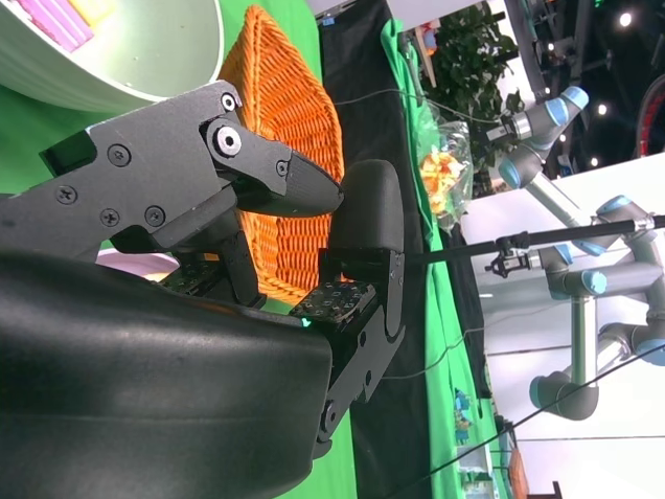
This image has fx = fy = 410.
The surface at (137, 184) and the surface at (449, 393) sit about eighty-two centimetres from each other.
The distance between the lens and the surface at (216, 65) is twenty-nine centimetres.
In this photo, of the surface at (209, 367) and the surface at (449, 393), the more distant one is the surface at (449, 393).
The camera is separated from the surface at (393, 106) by one hundred one centimetres.
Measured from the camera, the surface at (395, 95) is one hundred one centimetres away.
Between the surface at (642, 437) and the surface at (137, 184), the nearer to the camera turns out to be the surface at (137, 184).
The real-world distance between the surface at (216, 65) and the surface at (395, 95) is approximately eighty-one centimetres.
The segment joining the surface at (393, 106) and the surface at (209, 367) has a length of one hundred two centimetres.
